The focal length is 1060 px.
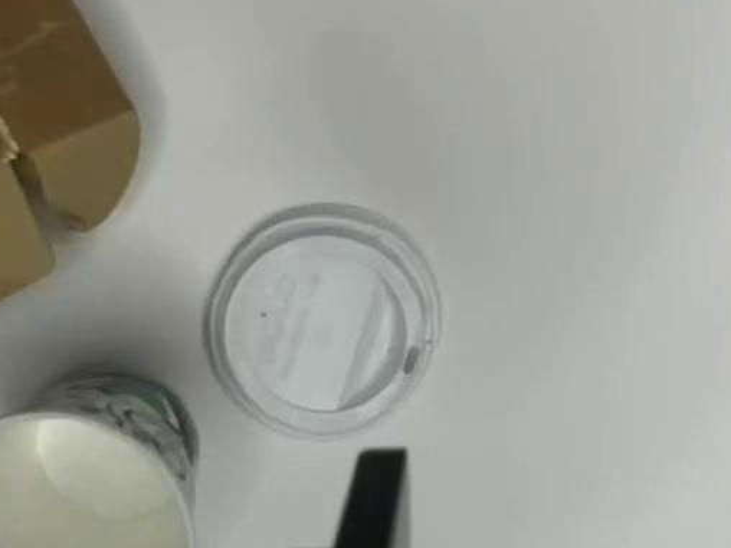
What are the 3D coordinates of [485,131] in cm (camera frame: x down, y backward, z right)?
(-5.4, -40.6, 4.6)

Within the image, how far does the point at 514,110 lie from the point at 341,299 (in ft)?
0.323

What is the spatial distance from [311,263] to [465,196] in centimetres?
6.5

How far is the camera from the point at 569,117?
15.97 inches

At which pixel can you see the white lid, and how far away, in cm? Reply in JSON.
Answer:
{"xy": [325, 322], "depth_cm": 41.7}

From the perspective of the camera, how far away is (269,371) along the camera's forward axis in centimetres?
42.0

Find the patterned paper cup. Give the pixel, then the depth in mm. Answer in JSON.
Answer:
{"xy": [43, 538], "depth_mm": 322}

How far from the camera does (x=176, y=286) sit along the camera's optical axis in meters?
0.413

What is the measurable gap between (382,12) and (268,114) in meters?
0.056

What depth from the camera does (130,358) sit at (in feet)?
1.369

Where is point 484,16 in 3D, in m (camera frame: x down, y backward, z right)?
(-0.095, -0.398, 0.045)

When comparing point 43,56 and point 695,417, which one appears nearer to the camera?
point 43,56

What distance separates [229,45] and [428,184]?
3.43 inches

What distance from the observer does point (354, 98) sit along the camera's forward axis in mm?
402

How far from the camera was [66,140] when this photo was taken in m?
0.353

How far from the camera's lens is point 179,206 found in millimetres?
407

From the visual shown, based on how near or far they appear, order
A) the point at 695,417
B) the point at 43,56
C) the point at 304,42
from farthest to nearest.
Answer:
the point at 695,417, the point at 304,42, the point at 43,56

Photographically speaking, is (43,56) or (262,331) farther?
(262,331)

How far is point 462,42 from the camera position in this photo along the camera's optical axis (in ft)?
1.310
